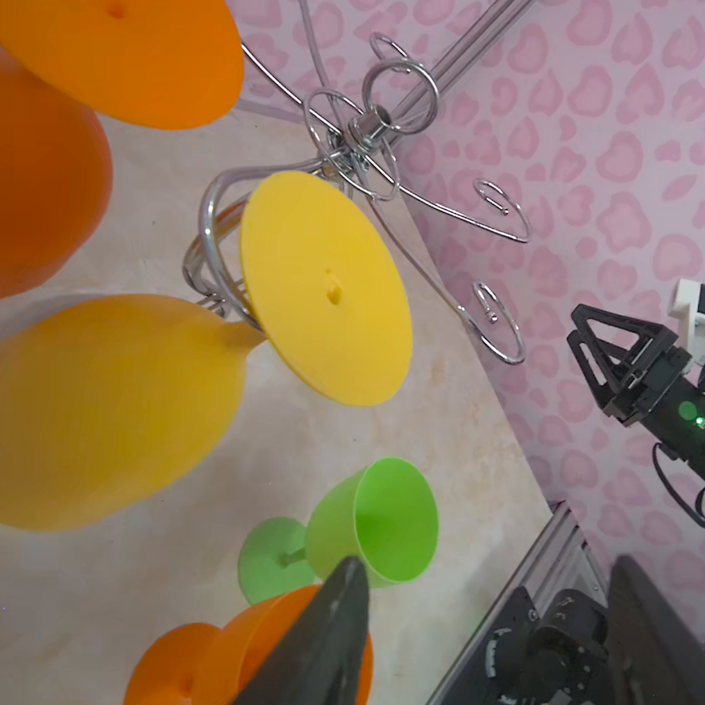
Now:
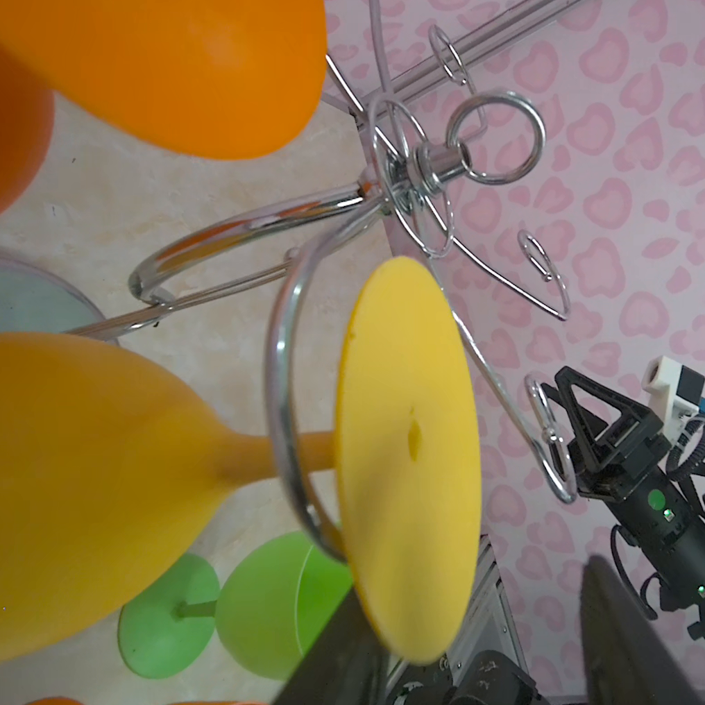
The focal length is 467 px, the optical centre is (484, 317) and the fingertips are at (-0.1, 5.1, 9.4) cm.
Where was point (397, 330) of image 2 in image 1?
[296, 220]
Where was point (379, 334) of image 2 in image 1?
[276, 217]
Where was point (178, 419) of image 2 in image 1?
[197, 323]
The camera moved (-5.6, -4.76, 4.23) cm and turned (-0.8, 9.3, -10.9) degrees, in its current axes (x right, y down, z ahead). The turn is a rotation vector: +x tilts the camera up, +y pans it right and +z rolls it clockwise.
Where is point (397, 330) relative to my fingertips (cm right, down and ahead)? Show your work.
Match in image 1: (296, 220)
Lens distortion: small
With the camera's turn undone = (296, 220) rotated by (0.8, -9.3, 10.9) degrees = (226, 161)
Disparity in x = 226 − 397 = -171 px
Pixels from centre = 226 − 484 = -258 px
Depth = (focal length × move right − pixels from centre × move ahead) / disparity = (467 × (-5.6) − (-258) × 4.23) / (-171) = (-2615.2 − (-1091.34)) / (-171) = -1523.86 / (-171) = 8.9 cm
Right of the camera = (x − centre x) × depth / focal length = (397 − 484) × 8.9 / 467 = -1.7 cm
Down from the camera = (y − centre y) × depth / focal length = (330 − 317) × 8.9 / 467 = 0.2 cm
Offset = (right, down, depth) − fingertips = (-1.7, 0.2, 8.9) − (-0.1, 5.1, 9.4) = (-1.6, -4.9, -0.5) cm
Between the fingers? no
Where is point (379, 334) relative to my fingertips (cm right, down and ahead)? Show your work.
Match in image 1: (276, 217)
Lens distortion: small
With the camera's turn undone = (276, 217) rotated by (0.8, -9.3, 10.9) degrees = (203, 152)
Disparity in y = 152 − 334 = -182 px
Pixels from centre = 152 − 317 = -165 px
Depth = (focal length × move down − pixels from centre × move ahead) / disparity = (467 × (-4.76) − (-165) × 4.23) / (-182) = (-2222.92 − (-697.95)) / (-182) = -1524.97 / (-182) = 8.4 cm
Right of the camera = (x − centre x) × depth / focal length = (379 − 484) × 8.4 / 467 = -1.9 cm
Down from the camera = (y − centre y) × depth / focal length = (334 − 317) × 8.4 / 467 = 0.3 cm
Offset = (right, down, depth) − fingertips = (-1.9, 0.3, 8.4) − (-0.1, 5.1, 9.4) = (-1.8, -4.8, -1.0) cm
Between the fingers? no
